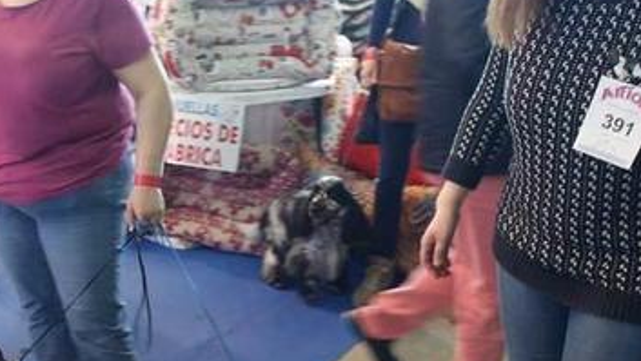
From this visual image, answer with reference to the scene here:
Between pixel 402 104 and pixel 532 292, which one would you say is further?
pixel 402 104

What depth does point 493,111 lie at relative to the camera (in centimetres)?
182

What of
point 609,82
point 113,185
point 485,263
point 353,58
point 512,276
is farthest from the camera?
point 353,58

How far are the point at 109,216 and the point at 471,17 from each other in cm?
119

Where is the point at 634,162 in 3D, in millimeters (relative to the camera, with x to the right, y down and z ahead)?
(497, -25, 1473)

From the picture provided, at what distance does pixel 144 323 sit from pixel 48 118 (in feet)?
5.35

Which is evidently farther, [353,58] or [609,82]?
[353,58]

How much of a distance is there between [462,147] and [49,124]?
914 mm

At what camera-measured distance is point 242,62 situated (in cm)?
396

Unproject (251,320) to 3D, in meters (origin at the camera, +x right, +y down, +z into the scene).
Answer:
(-0.29, 0.57, 3.50)

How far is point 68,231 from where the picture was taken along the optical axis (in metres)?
2.02

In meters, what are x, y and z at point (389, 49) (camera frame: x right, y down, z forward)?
(0.24, -0.47, 3.28)

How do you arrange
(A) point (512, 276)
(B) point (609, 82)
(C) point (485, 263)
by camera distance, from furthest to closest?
(C) point (485, 263) > (A) point (512, 276) > (B) point (609, 82)

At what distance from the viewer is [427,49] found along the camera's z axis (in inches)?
108

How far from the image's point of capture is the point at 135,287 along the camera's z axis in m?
3.74

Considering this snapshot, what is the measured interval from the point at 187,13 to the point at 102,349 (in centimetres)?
199

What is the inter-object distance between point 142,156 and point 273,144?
7.49 ft

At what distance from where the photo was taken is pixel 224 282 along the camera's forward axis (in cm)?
384

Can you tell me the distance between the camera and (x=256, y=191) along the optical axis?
4235 millimetres

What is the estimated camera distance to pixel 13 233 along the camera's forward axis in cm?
210

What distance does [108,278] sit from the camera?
6.89ft

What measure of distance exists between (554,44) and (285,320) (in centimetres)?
219

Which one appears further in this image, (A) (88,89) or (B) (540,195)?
(A) (88,89)
